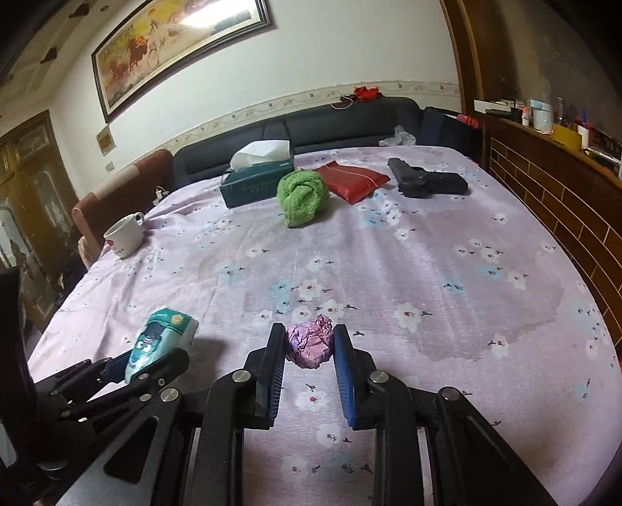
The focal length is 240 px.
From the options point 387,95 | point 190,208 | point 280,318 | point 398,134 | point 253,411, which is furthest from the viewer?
point 387,95

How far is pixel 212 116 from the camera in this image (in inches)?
56.05

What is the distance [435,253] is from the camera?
0.214m

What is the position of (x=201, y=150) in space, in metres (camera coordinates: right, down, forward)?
(-0.740, -0.838, 1.419)

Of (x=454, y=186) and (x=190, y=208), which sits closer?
(x=454, y=186)

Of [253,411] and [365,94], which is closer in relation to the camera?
[253,411]

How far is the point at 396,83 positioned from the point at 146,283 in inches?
65.01

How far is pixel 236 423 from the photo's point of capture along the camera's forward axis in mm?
56

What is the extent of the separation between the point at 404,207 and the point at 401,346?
0.200 metres

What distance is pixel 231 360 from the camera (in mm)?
175

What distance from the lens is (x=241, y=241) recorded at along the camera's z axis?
12.49 inches

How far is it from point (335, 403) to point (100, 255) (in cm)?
62.0

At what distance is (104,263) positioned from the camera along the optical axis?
0.396 meters

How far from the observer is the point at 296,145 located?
127.3 centimetres

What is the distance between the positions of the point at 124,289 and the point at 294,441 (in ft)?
1.084

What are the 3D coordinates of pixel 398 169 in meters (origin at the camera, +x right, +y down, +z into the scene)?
(0.153, -0.165, 0.354)

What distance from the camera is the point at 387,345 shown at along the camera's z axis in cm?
15.8
